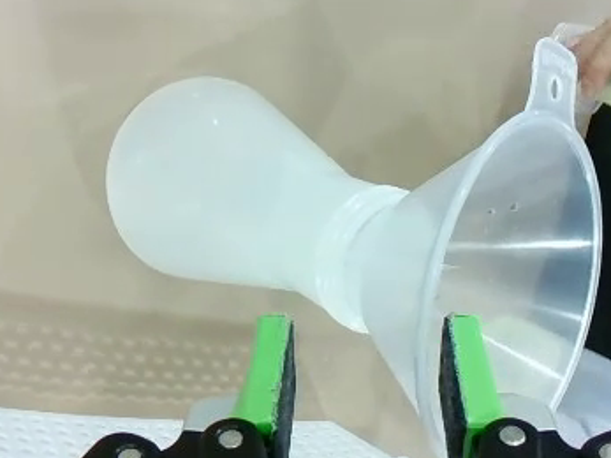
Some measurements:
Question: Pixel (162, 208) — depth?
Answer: Estimated at 0.287 m.

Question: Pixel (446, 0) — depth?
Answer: Estimated at 0.397 m.

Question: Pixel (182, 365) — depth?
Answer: Estimated at 0.359 m.

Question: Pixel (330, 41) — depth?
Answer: Estimated at 0.359 m.

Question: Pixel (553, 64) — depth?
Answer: Estimated at 0.157 m.

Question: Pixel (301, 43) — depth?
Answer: Estimated at 0.350 m.

